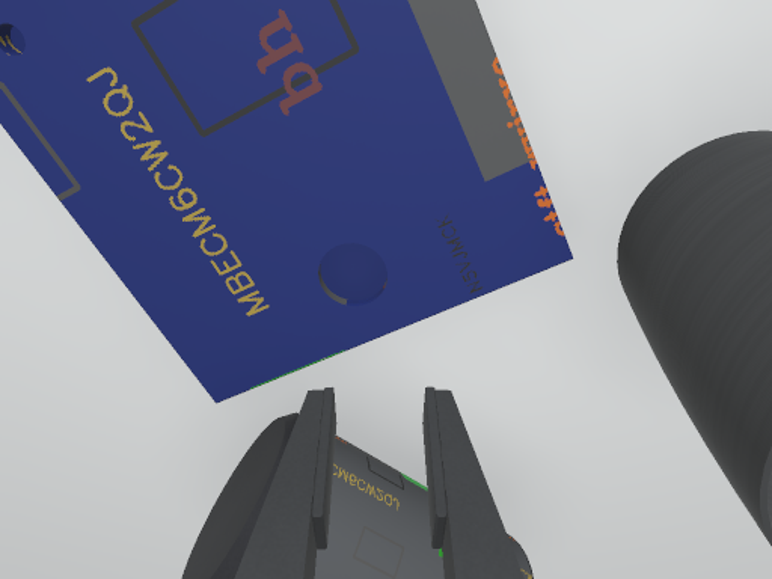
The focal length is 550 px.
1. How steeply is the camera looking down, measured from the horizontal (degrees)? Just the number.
63
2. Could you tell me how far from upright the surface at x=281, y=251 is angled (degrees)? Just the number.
90
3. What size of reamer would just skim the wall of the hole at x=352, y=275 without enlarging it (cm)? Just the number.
2.2
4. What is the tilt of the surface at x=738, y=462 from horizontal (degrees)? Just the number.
89
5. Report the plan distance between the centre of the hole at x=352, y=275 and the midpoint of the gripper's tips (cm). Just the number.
1.5
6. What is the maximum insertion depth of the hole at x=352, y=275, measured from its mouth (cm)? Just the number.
0.4
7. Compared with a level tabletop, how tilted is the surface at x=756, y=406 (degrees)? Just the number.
89
